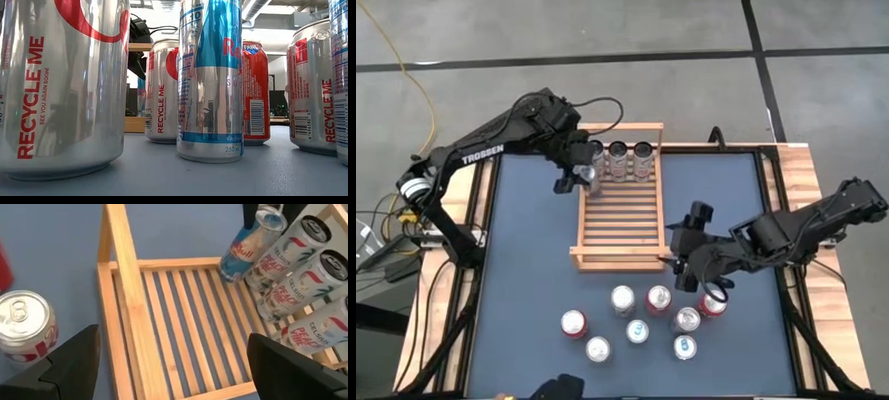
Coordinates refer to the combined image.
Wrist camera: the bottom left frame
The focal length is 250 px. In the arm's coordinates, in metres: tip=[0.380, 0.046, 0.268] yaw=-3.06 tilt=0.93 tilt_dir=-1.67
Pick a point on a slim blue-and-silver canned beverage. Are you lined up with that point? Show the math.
Slim blue-and-silver canned beverage: at (245, 246)
Where the gripper would land if lowered straight down: (143, 391)
Offset right in the image ≈ 0.158 m
Offset up in the image ≈ 0.227 m
Image right, in the arm's axes = (cos(yaw), sin(yaw)) = (cos(-3.06), sin(-3.06)) = (-0.997, -0.082)
Image up, in the arm's axes = (-sin(yaw), cos(yaw)) = (0.082, -0.997)
Move = offset right × image right + offset up × image up = 0.158 × (-0.997, -0.082) + 0.227 × (0.082, -0.997) = (-0.139, -0.239) m
Target = tip + move = (0.380, 0.046) + (-0.139, -0.239) = (0.241, -0.193) m
Length of the move = √((-0.139)² + (-0.239)²) = 0.276 m
Lined up (within 0.02 m)? 0.276 ≥ 0.02, so no
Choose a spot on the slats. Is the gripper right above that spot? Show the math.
Slats: at (215, 293)
Where the gripper would land if lowered straight down: (143, 391)
Offset right in the image ≈ 0.161 m
Offset up in the image ≈ 0.217 m
Image right, in the arm's axes = (cos(yaw), sin(yaw)) = (cos(-3.06), sin(-3.06)) = (-0.997, -0.082)
Image up, in the arm's axes = (-sin(yaw), cos(yaw)) = (0.082, -0.997)
Move = offset right × image right + offset up × image up = 0.161 × (-0.997, -0.082) + 0.217 × (0.082, -0.997) = (-0.143, -0.230) m
Target = tip + move = (0.380, 0.046) + (-0.143, -0.230) = (0.237, -0.184) m
Length of the move = √((-0.143)² + (-0.230)²) = 0.271 m
Lined up (within 0.02 m)? 0.271 ≥ 0.02, so no
